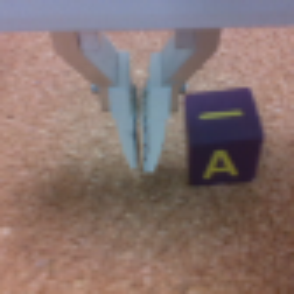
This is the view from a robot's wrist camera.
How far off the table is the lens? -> Around 16.5 centimetres.
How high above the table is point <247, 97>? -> Around 3.7 centimetres.
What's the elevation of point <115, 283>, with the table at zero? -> Around 0.0 centimetres.
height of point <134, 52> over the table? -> Around 0.0 centimetres.
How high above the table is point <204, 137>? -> Around 3.5 centimetres.
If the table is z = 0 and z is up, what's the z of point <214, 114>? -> Around 3.6 centimetres.
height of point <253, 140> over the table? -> Around 3.4 centimetres.
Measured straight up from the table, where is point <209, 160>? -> Around 2.2 centimetres.
